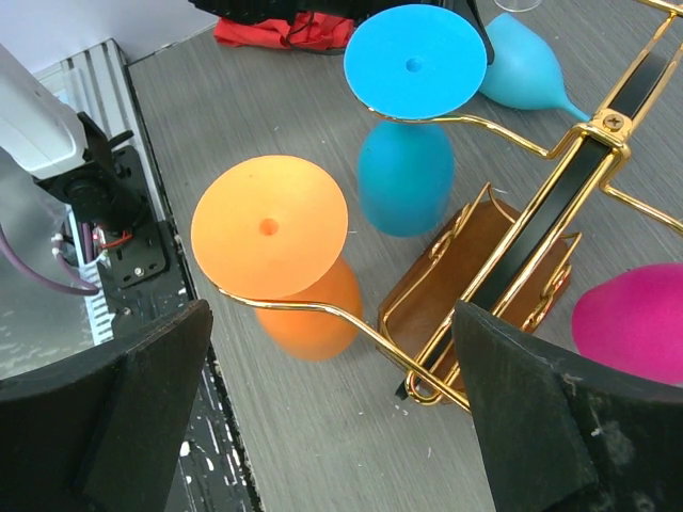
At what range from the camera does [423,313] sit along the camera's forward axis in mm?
440

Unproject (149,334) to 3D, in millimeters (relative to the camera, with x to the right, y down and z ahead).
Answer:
(-48, 19, 107)

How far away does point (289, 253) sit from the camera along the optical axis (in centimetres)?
19.5

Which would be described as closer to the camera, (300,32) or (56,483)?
(56,483)

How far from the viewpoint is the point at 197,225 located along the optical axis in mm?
200

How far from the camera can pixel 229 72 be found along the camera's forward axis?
0.598m

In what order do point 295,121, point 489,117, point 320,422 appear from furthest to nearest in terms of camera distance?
point 295,121 > point 489,117 > point 320,422

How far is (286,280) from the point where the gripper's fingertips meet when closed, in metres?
0.047

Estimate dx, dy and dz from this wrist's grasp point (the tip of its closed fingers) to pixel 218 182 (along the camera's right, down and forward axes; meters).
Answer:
(-0.056, -0.056, 0.058)

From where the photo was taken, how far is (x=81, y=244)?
55.0cm

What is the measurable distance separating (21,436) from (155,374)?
44 millimetres

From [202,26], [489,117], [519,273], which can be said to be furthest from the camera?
[202,26]

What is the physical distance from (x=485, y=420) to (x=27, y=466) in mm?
106

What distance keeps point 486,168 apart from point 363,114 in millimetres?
170

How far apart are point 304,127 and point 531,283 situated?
336 mm

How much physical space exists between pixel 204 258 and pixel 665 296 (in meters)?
0.260

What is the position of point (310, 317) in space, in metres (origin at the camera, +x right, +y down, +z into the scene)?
(-0.017, 0.036, 0.270)

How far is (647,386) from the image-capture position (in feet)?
0.243

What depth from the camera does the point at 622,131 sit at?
0.587ft

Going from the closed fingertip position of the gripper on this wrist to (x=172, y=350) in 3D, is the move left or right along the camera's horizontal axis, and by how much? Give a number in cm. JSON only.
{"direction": "left", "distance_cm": 4.3}

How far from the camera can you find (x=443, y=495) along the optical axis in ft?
1.314

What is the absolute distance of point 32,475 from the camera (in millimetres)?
65

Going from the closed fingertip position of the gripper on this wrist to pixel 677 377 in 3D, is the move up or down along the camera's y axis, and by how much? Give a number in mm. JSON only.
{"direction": "down", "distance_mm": 56}

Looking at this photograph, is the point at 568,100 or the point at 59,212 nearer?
the point at 568,100

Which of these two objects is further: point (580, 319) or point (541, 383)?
point (580, 319)

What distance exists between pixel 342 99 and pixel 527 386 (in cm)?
52.2

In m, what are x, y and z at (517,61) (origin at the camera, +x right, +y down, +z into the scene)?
(0.197, -0.216, 0.450)
